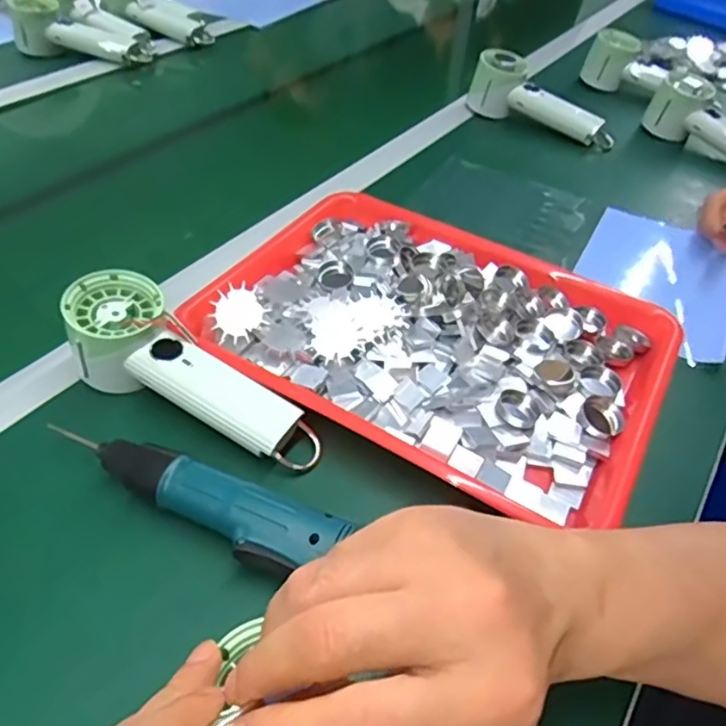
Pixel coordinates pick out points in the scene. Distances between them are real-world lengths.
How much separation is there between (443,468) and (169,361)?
19.0 cm

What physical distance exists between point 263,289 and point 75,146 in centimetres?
150.3

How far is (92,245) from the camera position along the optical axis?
1.817m

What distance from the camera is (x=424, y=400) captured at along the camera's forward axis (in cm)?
41.7

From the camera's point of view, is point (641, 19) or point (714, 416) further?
point (641, 19)

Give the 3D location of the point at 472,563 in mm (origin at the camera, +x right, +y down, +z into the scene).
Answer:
(36, 67, 201)

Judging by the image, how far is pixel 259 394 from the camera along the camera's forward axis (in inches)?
15.82

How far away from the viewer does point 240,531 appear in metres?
0.331

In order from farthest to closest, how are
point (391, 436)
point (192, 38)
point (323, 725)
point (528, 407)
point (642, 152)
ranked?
1. point (192, 38)
2. point (642, 152)
3. point (528, 407)
4. point (391, 436)
5. point (323, 725)

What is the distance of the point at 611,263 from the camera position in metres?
0.634

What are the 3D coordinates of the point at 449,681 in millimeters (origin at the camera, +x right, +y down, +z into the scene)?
(26, 94, 178)

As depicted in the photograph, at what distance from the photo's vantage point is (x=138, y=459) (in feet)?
1.185

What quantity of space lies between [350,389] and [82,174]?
164.3cm

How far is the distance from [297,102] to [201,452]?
1625 mm

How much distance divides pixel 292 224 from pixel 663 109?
1.704 feet

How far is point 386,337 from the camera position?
451 mm

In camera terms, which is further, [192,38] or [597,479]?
[192,38]

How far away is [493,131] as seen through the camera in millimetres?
793

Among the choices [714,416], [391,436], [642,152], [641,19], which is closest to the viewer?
[391,436]

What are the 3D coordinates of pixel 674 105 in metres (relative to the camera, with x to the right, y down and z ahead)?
(0.385, -0.318, 0.750)

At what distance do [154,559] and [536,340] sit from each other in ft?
1.049

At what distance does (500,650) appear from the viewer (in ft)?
0.605

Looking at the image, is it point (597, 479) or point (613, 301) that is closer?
point (597, 479)
